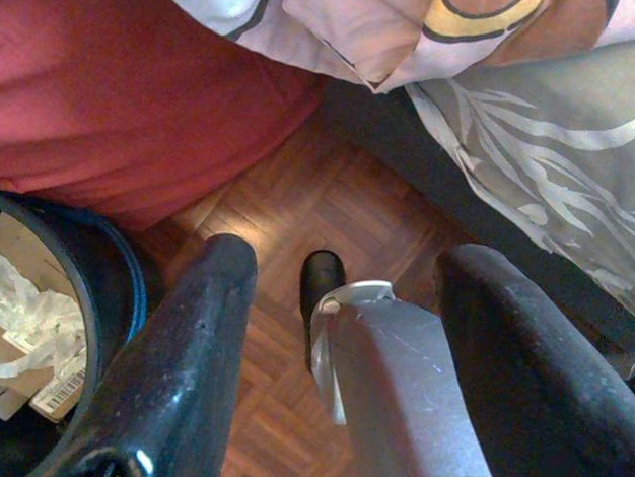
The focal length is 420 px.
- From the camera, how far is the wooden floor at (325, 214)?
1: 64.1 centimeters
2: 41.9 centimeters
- 1: 64.1 centimeters
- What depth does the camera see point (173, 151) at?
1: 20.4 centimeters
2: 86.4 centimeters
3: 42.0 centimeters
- 3: 42.0 centimeters
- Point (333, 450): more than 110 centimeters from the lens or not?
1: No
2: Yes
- 1: No
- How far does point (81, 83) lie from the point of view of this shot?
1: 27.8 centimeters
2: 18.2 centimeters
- 1: 27.8 centimeters
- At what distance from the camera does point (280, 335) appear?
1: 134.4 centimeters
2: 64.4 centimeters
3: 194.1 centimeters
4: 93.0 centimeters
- 2: 64.4 centimeters
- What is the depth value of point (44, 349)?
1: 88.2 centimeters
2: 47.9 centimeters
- 2: 47.9 centimeters
